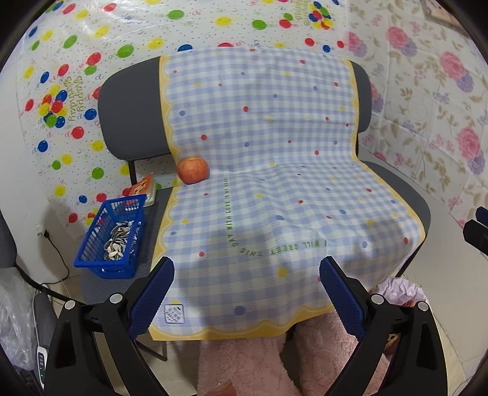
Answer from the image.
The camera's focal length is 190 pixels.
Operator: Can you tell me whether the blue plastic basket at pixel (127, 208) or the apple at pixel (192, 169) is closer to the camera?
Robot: The blue plastic basket
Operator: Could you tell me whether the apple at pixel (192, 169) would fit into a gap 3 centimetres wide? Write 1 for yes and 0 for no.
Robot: 0
